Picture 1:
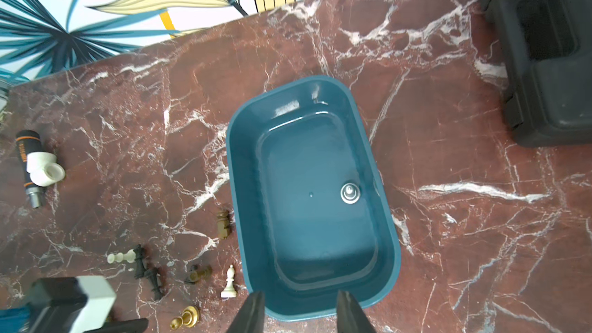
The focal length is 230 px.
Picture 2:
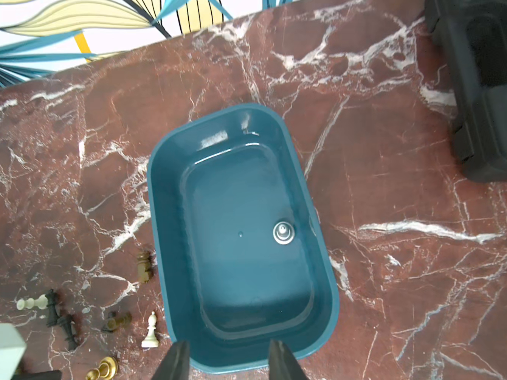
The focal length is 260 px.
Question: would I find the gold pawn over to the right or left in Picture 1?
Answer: left

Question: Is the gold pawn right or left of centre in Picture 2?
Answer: left

